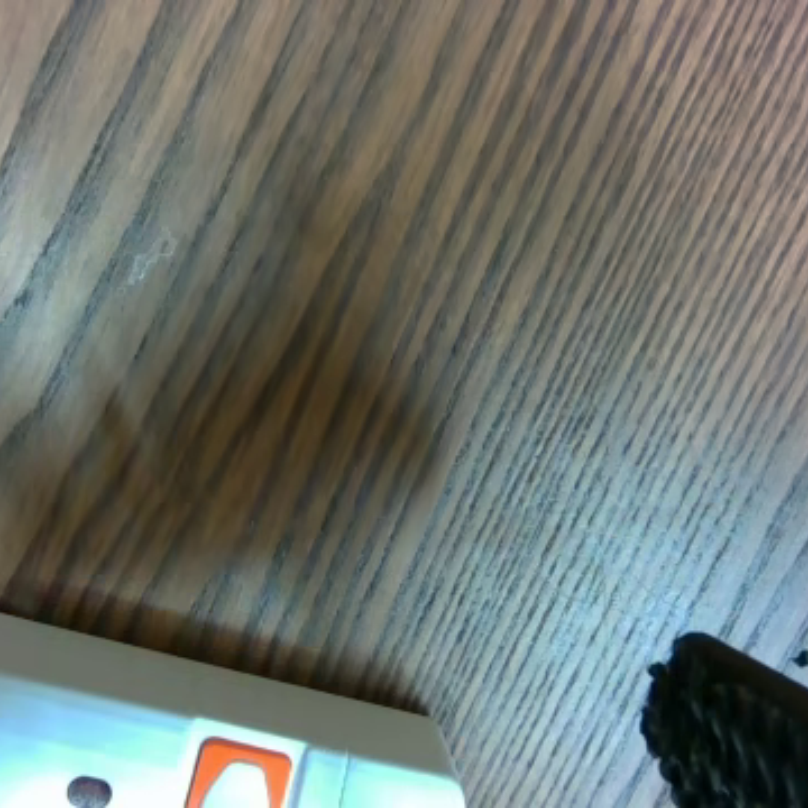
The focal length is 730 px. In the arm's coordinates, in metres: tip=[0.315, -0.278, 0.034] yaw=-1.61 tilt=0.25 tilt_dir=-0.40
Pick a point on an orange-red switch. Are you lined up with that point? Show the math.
Orange-red switch: pixel (239, 773)
Spot straight below the gripper: (295, 546)
Offset right in the picture ≈ -0.011 m
Offset up in the picture ≈ -0.029 m
Picture right, in the arm's axes = (cos(yaw), sin(yaw)) = (cos(-1.61), sin(-1.61)) = (-0.039, -0.999)
Picture up, in the arm's axes = (-sin(yaw), cos(yaw)) = (0.999, -0.039)
Move = offset right × picture right + offset up × picture up = -0.011 × (-0.039, -0.999) + (-0.029) × (0.999, -0.039) = (-0.029, 0.012) m
New position = tip + move = (0.315, -0.278) + (-0.029, 0.012) = (0.286, -0.266) m
Length of the move = √((-0.029)² + 0.012²) = 0.031 m
Lined up (within 0.02 m)? 0.031 ≥ 0.02, so no
